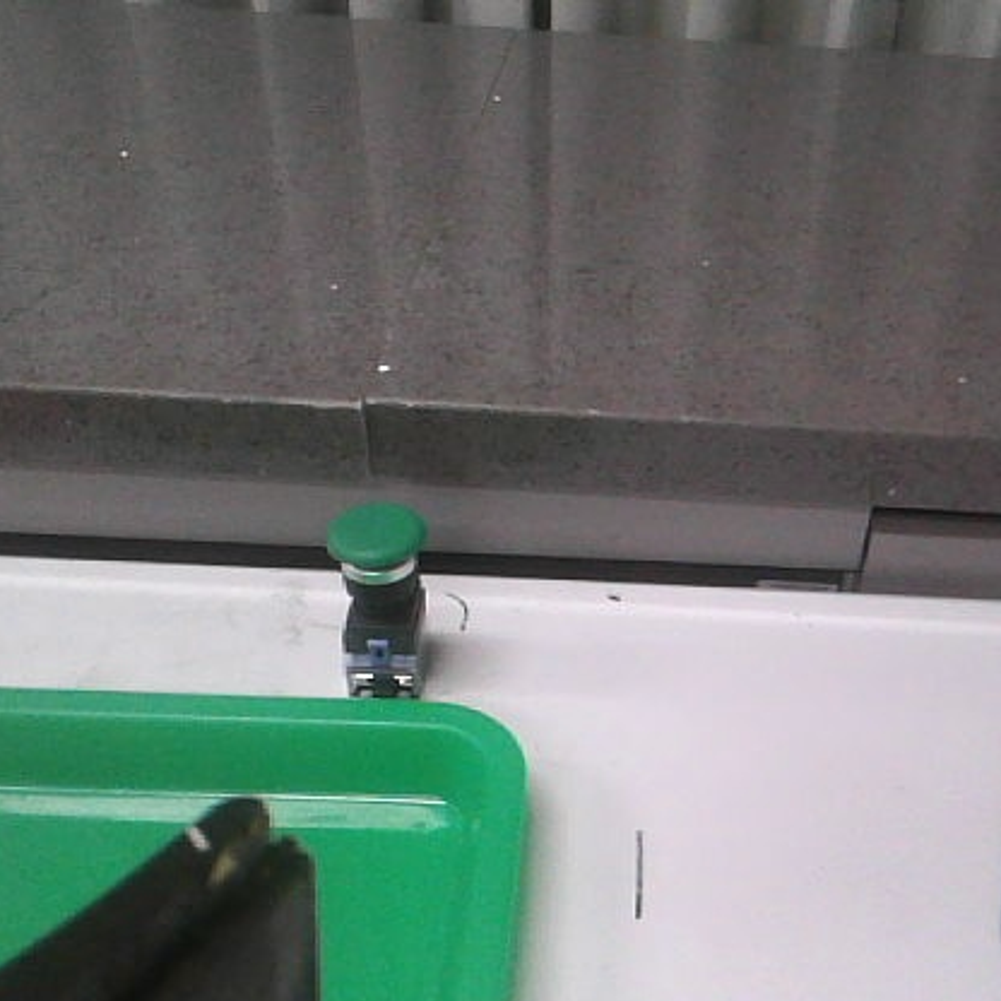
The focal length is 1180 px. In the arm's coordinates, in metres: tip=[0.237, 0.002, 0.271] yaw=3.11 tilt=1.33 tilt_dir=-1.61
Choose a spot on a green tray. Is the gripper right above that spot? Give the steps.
Green tray: pixel (13, 800)
Spot straight below the gripper: below the image
Gap right in the image: about -0.228 m
Gap up in the image: about 0.230 m
Image right, in the arm's axes = (cos(yaw), sin(yaw)) = (cos(3.11), sin(3.11)) = (-1.000, 0.032)
Image up, in the arm's axes = (-sin(yaw), cos(yaw)) = (-0.032, -1.000)
Move = gap right * image right + gap up * image up = -0.228 * (-1.000, 0.032) + 0.230 * (-0.032, -1.000) = (0.221, -0.237) m
Goal = tip + move = (0.237, 0.002) + (0.221, -0.237) = (0.458, -0.235) m
Distance to move = sqrt(0.221^2 + (-0.237)^2) = 0.324 m
Lined up (within 0.02 m)? 0.324 >= 0.02, so no
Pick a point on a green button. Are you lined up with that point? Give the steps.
Green button: pixel (381, 535)
Spot straight below the gripper: below the image
Gap right in the image: about -0.100 m
Gap up in the image: about 0.302 m
Image right, in the arm's axes = (cos(yaw), sin(yaw)) = (cos(3.11), sin(3.11)) = (-1.000, 0.032)
Image up, in the arm's axes = (-sin(yaw), cos(yaw)) = (-0.032, -1.000)
Move = gap right * image right + gap up * image up = -0.100 * (-1.000, 0.032) + 0.302 * (-0.032, -1.000) = (0.090, -0.305) m
Goal = tip + move = (0.237, 0.002) + (0.090, -0.305) = (0.327, -0.303) m
Distance to move = sqrt(0.090^2 + (-0.305)^2) = 0.318 m
Lined up (within 0.02 m)? 0.318 >= 0.02, so no
